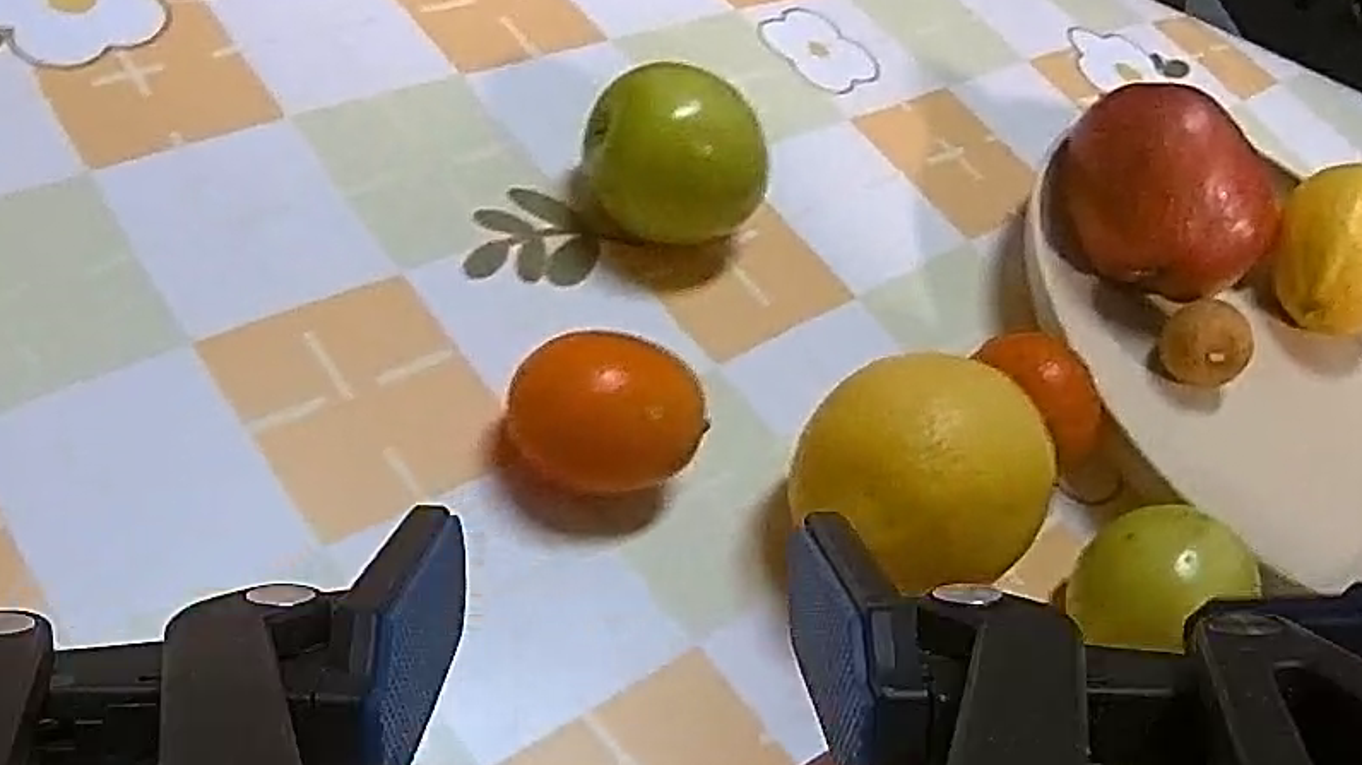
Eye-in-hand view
If the camera pans left, does the lemon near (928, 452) leave the frame later or earlier than whatever is at the centre right now? -> earlier
If someone pokes the left side of the orange near (606, 413) from the camera's perspective, does it slide closer or farther with respect to the lemon? -> closer
